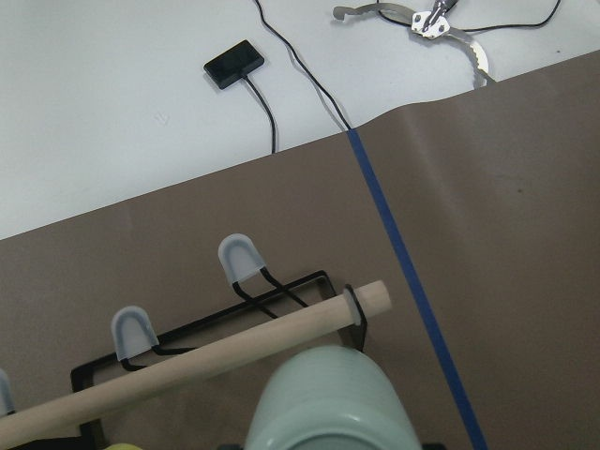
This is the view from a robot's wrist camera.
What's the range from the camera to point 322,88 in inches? 22.2
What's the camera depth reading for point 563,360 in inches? 13.2
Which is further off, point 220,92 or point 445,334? point 220,92
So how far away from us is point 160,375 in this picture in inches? 7.3
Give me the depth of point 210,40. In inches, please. 23.5
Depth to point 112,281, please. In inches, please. 15.6
